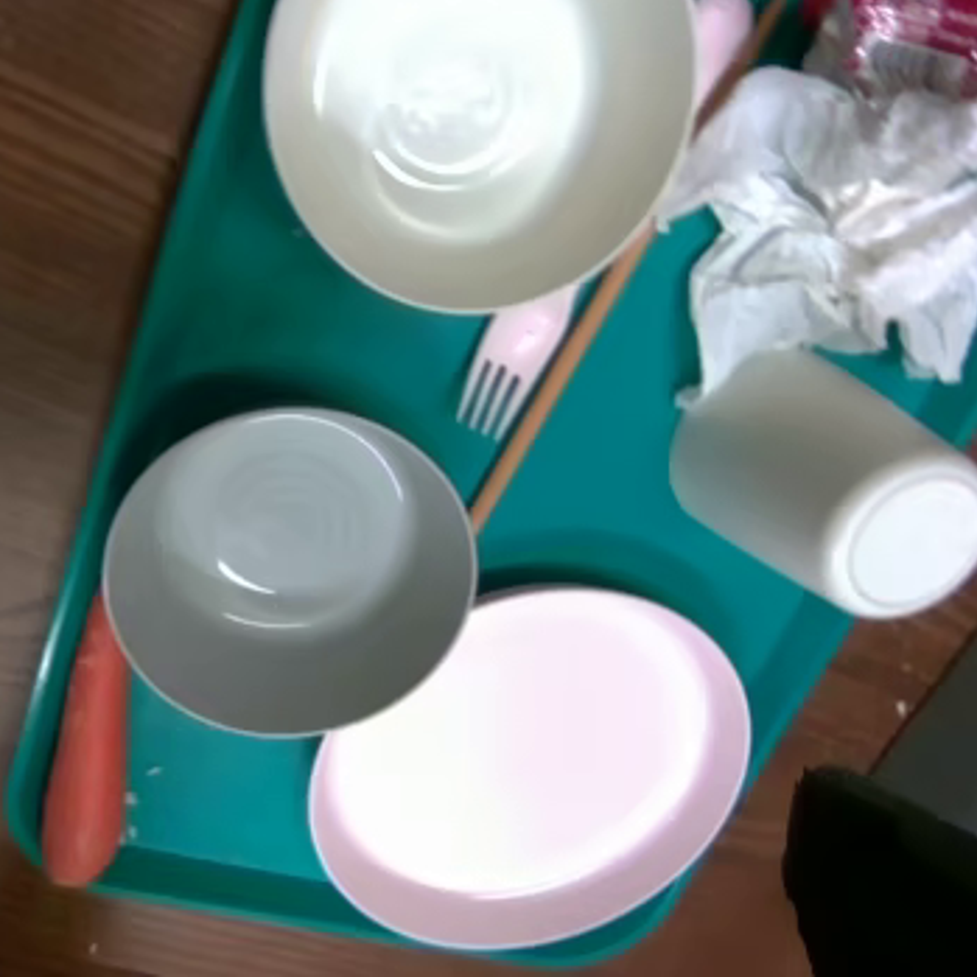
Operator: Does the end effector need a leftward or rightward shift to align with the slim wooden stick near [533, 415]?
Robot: right
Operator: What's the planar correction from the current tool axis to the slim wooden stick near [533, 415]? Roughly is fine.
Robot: right 6 centimetres, then down 5 centimetres
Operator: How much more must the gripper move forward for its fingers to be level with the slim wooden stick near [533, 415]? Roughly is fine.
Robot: 23 centimetres
